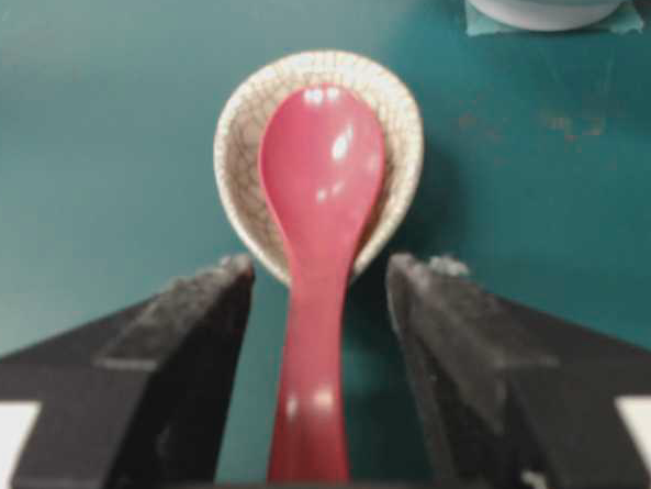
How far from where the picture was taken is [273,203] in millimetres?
217

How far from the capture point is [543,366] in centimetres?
9.0

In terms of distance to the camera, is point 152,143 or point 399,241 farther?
point 152,143

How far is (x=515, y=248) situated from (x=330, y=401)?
0.325ft

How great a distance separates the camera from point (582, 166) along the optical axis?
0.241 m

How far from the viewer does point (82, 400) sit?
0.271 ft

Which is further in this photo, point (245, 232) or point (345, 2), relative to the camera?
point (345, 2)

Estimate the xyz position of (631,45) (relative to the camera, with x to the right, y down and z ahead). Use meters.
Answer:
(0.116, -0.075, 0.272)

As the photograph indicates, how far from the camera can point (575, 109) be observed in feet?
0.839

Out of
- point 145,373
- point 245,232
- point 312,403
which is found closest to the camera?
point 145,373

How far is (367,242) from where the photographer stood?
205 mm

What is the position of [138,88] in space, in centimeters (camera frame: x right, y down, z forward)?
(-7.3, -6.1, 27.8)

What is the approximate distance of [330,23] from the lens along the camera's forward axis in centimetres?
29.2

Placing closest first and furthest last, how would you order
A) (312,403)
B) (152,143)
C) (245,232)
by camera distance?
(312,403) → (245,232) → (152,143)

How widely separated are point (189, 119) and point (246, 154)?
4.9 cm

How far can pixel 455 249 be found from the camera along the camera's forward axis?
8.89 inches

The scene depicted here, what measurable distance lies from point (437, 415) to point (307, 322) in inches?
1.91

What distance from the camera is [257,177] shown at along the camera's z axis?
229mm

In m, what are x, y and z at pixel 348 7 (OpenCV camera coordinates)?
(0.010, -0.099, 0.298)

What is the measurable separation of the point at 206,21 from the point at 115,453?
24.8 centimetres

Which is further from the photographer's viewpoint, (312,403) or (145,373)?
(312,403)

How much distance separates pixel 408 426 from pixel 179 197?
111 millimetres

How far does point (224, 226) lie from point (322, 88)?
0.183 feet
